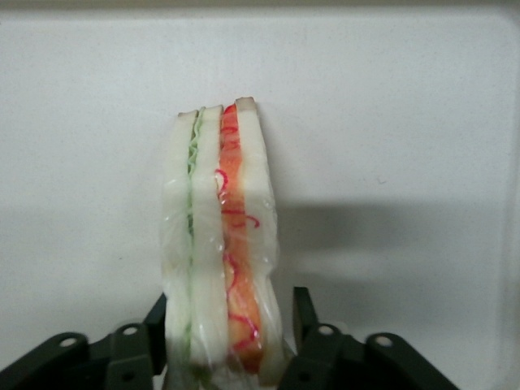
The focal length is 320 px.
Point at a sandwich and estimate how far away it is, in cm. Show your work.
Location: (219, 244)
Endpoints: (161, 247), (278, 242)
Apparent size = sqrt((278 - 161)**2 + (247 - 242)**2) = 117 px
True size ~ 4.9 cm
Depth = focal length * true size / apparent size = 320 * 4.9 / 117 = 13.4 cm
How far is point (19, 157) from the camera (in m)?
0.19
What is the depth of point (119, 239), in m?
0.20
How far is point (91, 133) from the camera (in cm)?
19.1
